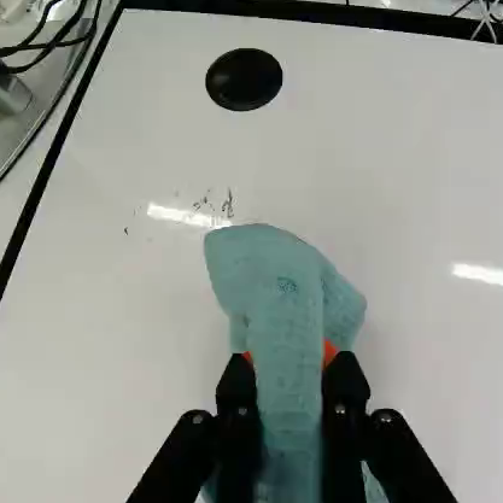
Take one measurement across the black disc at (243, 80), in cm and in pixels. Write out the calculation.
Actual span: about 9.0 cm
Opposite edges: (205, 80), (282, 80)
Span in pixels = 282 - 205 = 77 px
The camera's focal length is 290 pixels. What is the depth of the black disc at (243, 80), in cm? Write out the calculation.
Depth = focal length * actual span / span in pixels = 290 * 9.0 / 77 = 33.9 cm
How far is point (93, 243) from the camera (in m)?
0.294
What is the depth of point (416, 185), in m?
0.292
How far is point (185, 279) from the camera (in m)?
0.282
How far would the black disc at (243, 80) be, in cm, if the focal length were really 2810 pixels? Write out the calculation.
Depth = focal length * actual span / span in pixels = 2810 * 9.0 / 77 = 328.4 cm
